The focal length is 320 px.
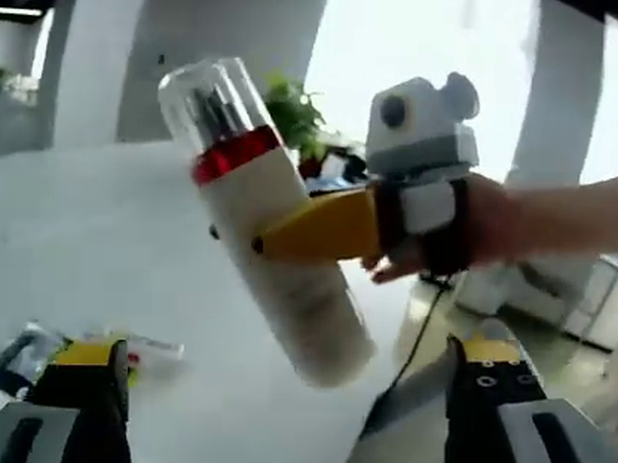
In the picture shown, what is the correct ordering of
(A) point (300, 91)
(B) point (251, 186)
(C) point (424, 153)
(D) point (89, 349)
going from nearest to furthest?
(D) point (89, 349)
(B) point (251, 186)
(C) point (424, 153)
(A) point (300, 91)

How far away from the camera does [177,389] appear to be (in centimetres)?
27.3

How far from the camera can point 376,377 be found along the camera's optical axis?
36.6cm

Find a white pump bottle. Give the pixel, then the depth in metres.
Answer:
(302,304), 0.132 metres

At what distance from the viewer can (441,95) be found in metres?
0.183

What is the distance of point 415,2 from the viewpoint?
1.894 meters

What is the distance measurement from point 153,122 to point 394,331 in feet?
10.652

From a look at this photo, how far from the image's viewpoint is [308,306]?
0.434ft

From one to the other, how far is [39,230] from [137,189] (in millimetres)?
320

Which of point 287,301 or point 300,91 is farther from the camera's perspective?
point 300,91

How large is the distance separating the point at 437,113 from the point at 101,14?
2.869 m

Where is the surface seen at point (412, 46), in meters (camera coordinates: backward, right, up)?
(-2.029, 0.833, 1.389)

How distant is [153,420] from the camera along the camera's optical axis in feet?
0.751

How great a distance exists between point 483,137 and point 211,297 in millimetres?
2299

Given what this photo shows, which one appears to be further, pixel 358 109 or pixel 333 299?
pixel 358 109

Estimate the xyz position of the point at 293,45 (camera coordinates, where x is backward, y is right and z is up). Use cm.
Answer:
(-231.3, -10.0, 155.6)

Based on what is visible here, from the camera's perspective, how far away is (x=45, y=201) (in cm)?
49.8

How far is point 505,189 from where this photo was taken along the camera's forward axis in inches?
7.97
